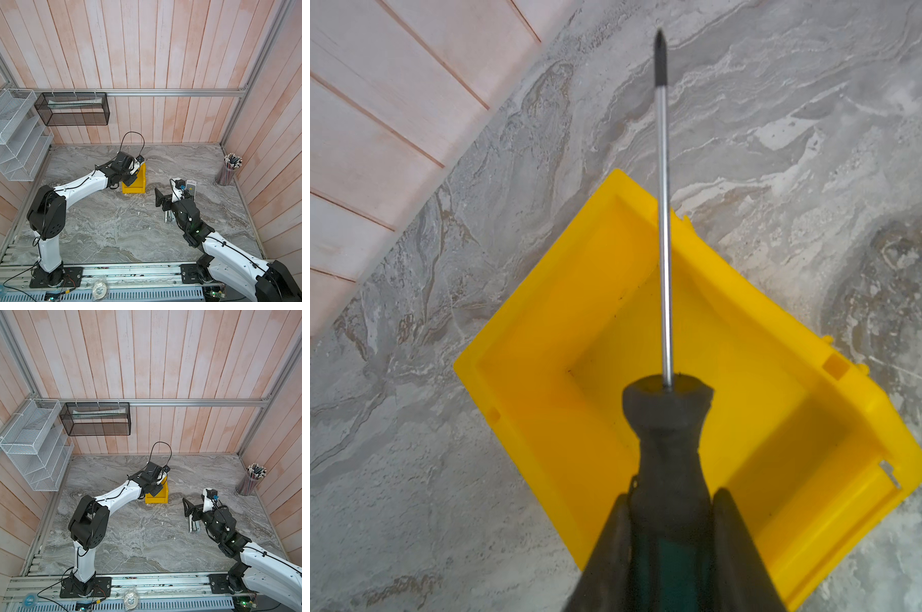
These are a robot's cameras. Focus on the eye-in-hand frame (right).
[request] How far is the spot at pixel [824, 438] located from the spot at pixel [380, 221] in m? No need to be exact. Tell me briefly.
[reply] Looks like 0.42 m.
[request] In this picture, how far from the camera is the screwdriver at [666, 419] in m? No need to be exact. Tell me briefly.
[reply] 0.08 m from the camera.
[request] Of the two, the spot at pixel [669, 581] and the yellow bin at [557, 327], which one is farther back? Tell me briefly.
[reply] That's the yellow bin at [557, 327].
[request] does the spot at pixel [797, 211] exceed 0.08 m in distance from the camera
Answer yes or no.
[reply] Yes.
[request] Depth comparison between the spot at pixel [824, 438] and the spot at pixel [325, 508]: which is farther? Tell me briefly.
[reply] The spot at pixel [325, 508], I'd say.
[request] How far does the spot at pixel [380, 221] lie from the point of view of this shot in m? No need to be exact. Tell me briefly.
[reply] The depth is 0.37 m.
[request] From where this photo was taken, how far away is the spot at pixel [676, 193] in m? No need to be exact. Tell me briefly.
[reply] I'd estimate 0.23 m.
